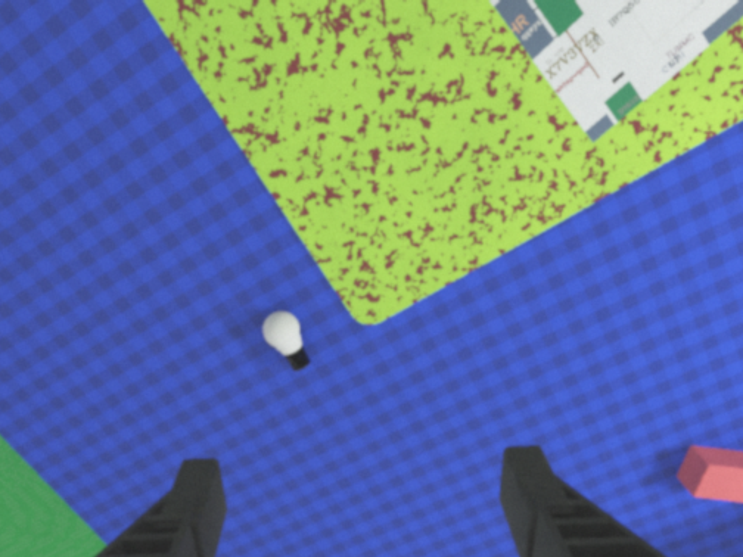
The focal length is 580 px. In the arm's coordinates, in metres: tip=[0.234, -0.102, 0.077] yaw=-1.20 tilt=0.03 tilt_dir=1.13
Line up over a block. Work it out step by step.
Block: pixel (723, 475)
Going straight down, the gripper lands at: (360, 279)
Gap right in the image ≈ 0.210 m
Gap up in the image ≈ -0.125 m
Image right, in the arm's axes = (cos(yaw), sin(yaw)) = (cos(-1.20), sin(-1.20)) = (0.362, -0.932)
Image up, in the arm's axes = (-sin(yaw), cos(yaw)) = (0.932, 0.362)
Move = gap right × image right + gap up × image up = 0.210 × (0.362, -0.932) + (-0.125) × (0.932, 0.362) = (-0.040, -0.241) m
New position = tip + move = (0.234, -0.102) + (-0.040, -0.241) = (0.194, -0.343) m
Length of the move = √((-0.040)² + (-0.241)²) = 0.244 m
Lined up to begin with (within 0.02 m)? 0.244 ≥ 0.02, so no
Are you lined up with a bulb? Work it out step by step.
Bulb: pixel (286, 339)
Going straight down, the gripper lands at: (360, 279)
Gap right in the image ≈ -0.042 m
Gap up in the image ≈ -0.027 m
Image right, in the arm's axes = (cos(yaw), sin(yaw)) = (cos(-1.20), sin(-1.20)) = (0.362, -0.932)
Image up, in the arm's axes = (-sin(yaw), cos(yaw)) = (0.932, 0.362)
Move = gap right × image right + gap up × image up = -0.042 × (0.362, -0.932) + (-0.027) × (0.932, 0.362) = (-0.040, 0.029) m
New position = tip + move = (0.234, -0.102) + (-0.040, 0.029) = (0.194, -0.073) m
Length of the move = √((-0.040)² + 0.029²) = 0.049 m
Lined up (within 0.02 m)? 0.049 ≥ 0.02, so no
